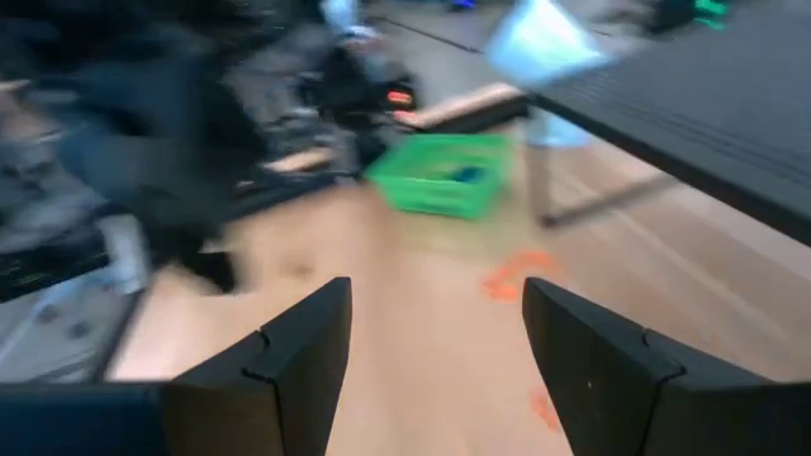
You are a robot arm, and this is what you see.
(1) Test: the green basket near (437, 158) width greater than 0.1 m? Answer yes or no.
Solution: Yes
